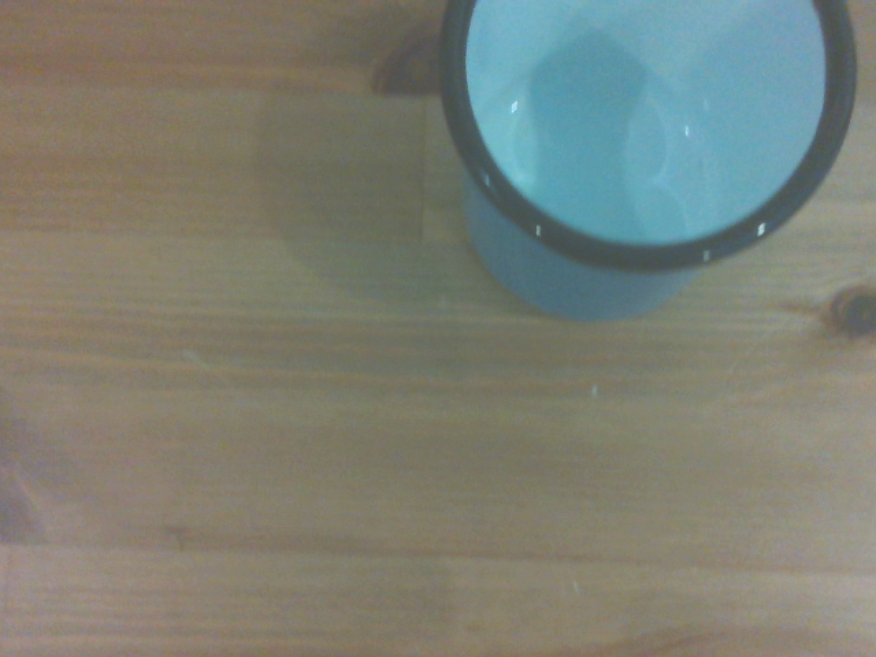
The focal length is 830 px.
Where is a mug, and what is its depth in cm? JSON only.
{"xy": [639, 137], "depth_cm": 26.2}
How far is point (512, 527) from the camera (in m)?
0.24
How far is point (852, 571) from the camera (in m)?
0.24
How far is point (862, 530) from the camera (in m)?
0.24
